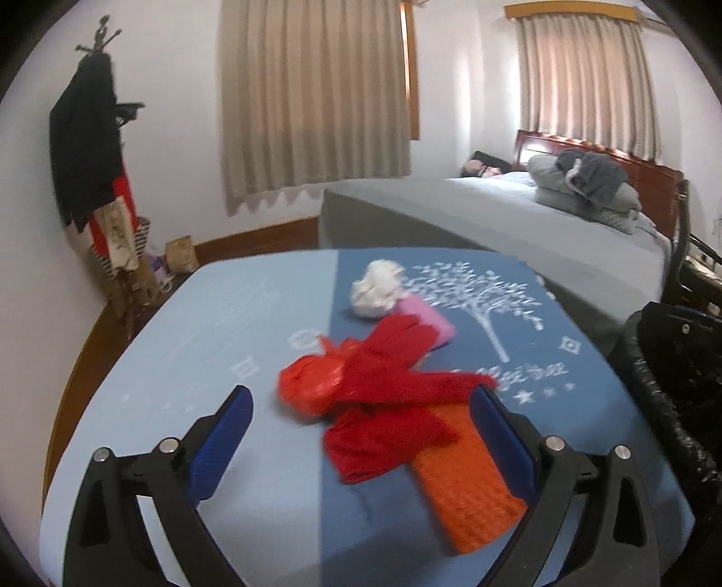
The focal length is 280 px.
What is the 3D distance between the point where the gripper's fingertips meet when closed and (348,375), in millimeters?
50

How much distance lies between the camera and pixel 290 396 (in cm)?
17.6

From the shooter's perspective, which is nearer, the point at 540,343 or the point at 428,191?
the point at 540,343

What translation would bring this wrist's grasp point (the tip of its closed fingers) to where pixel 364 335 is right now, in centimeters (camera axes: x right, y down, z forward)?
(0.5, -0.7, 14.9)

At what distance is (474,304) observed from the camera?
32.0 centimetres

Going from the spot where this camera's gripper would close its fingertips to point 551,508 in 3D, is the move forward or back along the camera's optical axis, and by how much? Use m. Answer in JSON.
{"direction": "back", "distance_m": 0.092}

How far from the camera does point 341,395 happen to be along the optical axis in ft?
0.561

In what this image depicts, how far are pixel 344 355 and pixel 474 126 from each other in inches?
129.24

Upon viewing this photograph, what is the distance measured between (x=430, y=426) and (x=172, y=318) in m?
0.345

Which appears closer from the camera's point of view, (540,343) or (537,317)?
(540,343)

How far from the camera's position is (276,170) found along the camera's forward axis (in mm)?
1743

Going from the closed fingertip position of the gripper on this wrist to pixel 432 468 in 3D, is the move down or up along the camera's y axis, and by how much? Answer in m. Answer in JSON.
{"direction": "down", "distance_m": 0.065}

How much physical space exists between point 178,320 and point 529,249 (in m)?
0.784

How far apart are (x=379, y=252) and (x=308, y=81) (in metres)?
1.917

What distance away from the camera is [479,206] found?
3.362 feet

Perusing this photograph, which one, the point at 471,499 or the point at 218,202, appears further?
the point at 218,202

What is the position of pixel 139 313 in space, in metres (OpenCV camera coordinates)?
(-1.178, 0.030, 1.125)

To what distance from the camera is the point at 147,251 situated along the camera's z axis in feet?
5.153

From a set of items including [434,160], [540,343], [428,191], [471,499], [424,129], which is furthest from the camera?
[434,160]

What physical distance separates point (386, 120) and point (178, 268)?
1.989 meters

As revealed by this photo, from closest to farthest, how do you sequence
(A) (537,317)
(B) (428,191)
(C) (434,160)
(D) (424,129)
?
(A) (537,317) → (B) (428,191) → (D) (424,129) → (C) (434,160)

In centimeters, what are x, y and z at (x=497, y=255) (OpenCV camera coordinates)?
(25.3, -9.6, 45.9)

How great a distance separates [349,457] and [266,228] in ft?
6.804

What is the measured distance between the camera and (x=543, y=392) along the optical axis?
7.80 inches

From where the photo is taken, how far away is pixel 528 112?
1818mm

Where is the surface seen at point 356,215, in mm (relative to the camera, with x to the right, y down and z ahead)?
(-22, -464, 1340)

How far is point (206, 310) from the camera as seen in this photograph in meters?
0.329
